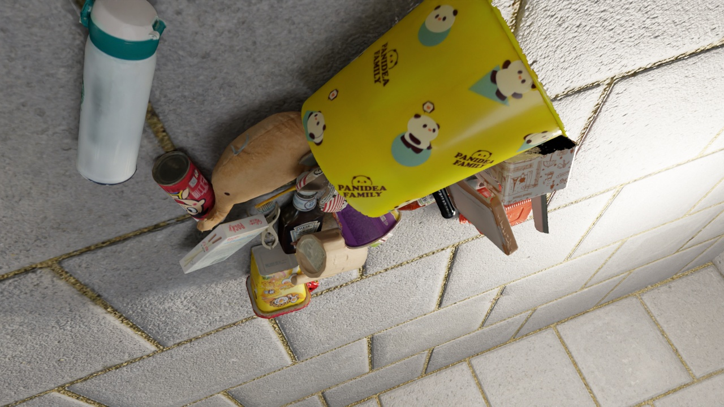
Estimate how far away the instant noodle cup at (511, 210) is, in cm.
112.4
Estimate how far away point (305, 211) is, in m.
0.879
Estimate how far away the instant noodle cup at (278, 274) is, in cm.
100.1
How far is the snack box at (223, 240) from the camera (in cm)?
85.5
